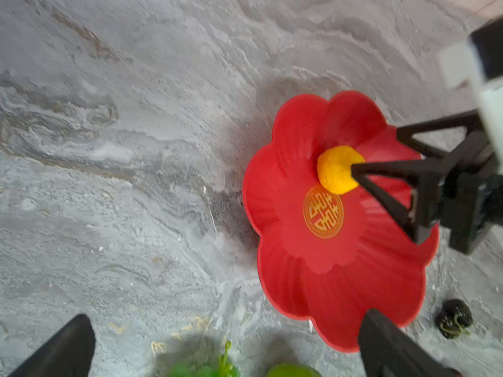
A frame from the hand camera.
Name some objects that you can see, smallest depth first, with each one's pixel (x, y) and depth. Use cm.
1. red flower-shaped plate: [325, 258]; 33.0 cm
2. dark purple fruit: [444, 323]; 36.2 cm
3. dark purple fruit: [461, 313]; 36.7 cm

